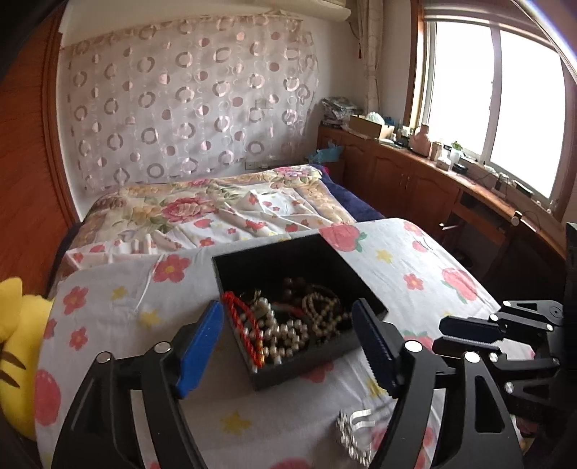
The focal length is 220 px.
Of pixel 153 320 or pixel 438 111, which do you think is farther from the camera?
pixel 438 111

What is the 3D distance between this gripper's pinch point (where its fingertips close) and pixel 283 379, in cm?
8.7

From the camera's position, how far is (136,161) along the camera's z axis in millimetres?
1468

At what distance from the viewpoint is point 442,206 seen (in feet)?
3.54

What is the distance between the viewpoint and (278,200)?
1045mm

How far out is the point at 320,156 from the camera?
169.9cm

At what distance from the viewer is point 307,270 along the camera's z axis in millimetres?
264

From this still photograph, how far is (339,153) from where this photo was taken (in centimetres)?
177.3

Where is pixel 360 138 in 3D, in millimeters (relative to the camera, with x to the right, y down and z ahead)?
(583, -858, 1564)

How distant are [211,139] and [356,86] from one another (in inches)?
60.04

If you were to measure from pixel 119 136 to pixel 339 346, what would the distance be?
6.752 feet

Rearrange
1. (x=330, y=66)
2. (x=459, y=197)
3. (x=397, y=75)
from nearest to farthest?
(x=459, y=197) < (x=397, y=75) < (x=330, y=66)

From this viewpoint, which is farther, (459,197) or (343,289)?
(459,197)

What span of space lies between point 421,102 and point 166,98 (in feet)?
7.00

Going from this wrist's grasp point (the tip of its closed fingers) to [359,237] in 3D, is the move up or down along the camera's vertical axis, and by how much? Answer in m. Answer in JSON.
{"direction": "up", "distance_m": 0.048}

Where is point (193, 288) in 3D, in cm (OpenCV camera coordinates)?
(-11.6, 5.3, 25.2)

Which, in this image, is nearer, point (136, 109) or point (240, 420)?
point (240, 420)

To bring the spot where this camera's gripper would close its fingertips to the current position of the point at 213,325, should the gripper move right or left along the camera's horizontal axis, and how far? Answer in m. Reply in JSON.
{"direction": "left", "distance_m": 0.036}

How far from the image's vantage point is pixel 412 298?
0.847ft

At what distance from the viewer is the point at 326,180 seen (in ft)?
4.07

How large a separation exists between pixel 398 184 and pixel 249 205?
3.448ft

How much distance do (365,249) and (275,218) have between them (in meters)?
0.59

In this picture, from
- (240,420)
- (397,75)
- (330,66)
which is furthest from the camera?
(330,66)

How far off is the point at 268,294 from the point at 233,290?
1.50 inches

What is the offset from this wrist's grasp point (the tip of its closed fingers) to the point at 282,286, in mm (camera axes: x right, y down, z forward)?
(-6, 10, 107)

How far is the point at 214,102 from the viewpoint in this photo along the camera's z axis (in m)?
1.49

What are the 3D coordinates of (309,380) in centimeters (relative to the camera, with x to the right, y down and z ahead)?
(2.0, 12.3, 17.6)
